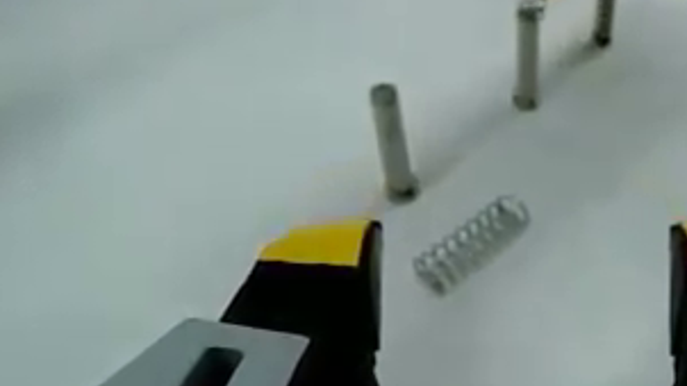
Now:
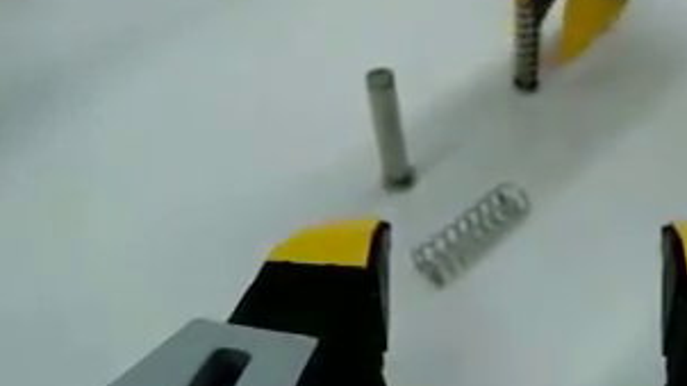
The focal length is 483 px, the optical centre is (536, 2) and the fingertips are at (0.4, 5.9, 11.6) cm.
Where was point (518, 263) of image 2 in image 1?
[521, 273]
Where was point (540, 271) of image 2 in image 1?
[539, 281]
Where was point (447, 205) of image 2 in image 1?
[448, 216]
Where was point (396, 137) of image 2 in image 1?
[400, 150]
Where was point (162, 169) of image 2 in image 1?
[169, 179]
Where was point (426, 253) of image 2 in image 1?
[427, 262]
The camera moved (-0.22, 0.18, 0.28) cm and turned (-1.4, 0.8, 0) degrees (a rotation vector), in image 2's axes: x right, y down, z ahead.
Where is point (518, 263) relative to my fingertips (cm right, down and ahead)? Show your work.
In image 1: (521, 273)
Lens distortion: too large to triangulate
Depth by eye ≈ 16.8 cm
Right of the camera ≈ -0.7 cm
Down from the camera ≈ 10.1 cm
From the fingertips = (right, down, depth) - fingertips = (-0.7, 10.1, 16.8) - (0.4, 5.9, 11.6) = (-1.1, 4.2, 5.2) cm
Is that point where the fingertips would close? no
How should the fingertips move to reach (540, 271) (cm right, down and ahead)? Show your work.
In image 1: (539, 281)
Lens distortion: too large to triangulate
Depth by eye ≈ 16.4 cm
Right of the camera ≈ 0.1 cm
Down from the camera ≈ 10.3 cm
From the fingertips = (right, down, depth) - fingertips = (0.1, 10.3, 16.4) - (0.4, 5.9, 11.6) = (-0.3, 4.4, 4.8) cm
Is that point where the fingertips would close? no
